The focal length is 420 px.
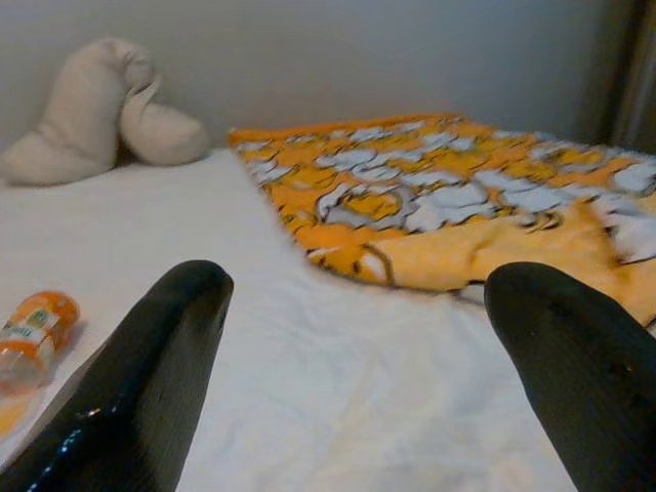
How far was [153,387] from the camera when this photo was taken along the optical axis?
6.2cm

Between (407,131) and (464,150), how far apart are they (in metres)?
0.245

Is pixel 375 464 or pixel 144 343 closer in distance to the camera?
pixel 144 343

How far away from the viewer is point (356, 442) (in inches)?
11.96

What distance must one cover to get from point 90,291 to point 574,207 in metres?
0.614

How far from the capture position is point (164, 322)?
71 millimetres

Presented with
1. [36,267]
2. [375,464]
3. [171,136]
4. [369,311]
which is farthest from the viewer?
[171,136]

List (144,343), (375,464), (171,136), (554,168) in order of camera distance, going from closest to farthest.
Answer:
(144,343) < (375,464) < (554,168) < (171,136)

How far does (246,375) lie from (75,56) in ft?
3.202

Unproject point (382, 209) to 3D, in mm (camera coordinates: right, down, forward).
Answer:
(88, -54, 666)

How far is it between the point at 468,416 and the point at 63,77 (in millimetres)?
1113

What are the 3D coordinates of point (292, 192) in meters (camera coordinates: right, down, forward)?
(-0.065, -0.095, 0.778)

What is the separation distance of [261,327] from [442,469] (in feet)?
0.728

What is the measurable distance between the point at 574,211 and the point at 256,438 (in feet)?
1.483

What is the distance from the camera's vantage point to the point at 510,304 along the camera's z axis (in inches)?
3.63

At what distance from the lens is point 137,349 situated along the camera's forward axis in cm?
6.4

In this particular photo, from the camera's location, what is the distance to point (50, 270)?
0.580m

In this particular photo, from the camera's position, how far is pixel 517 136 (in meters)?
1.034

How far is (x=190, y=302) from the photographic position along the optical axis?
3.13 inches

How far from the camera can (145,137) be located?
3.364ft

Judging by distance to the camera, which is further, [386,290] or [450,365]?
[386,290]

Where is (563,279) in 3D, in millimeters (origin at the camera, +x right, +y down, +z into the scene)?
(47, 7, 83)
